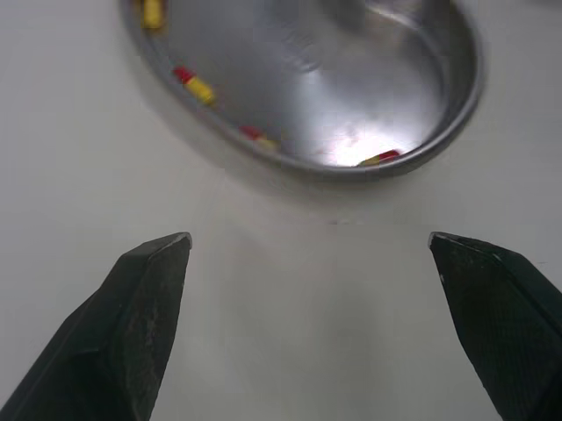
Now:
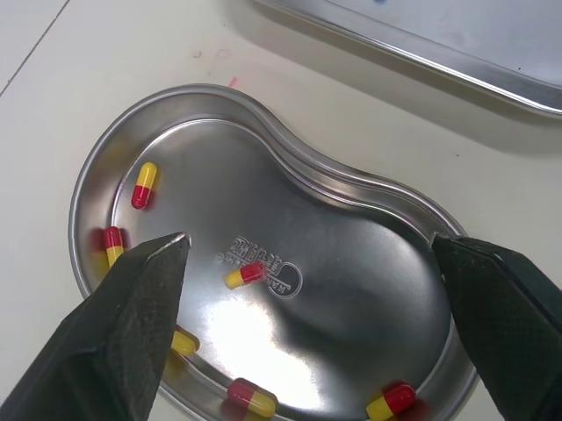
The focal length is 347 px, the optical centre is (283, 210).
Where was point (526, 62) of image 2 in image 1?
out of view
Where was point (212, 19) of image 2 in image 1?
out of view
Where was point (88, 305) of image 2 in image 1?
on the gripper
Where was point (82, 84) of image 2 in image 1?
out of view
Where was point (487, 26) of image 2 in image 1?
out of view
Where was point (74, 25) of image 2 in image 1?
out of view
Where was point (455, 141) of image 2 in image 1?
out of view
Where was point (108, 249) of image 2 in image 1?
[146, 0]
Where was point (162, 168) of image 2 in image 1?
out of view
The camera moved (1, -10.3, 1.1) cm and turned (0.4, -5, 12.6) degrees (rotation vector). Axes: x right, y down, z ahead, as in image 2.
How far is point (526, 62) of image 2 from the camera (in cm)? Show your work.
In image 1: out of view, so can't triangulate
Depth ≈ 15.3 cm
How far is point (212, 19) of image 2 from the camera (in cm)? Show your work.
In image 1: out of view, so can't triangulate
Depth ≈ 19.1 cm
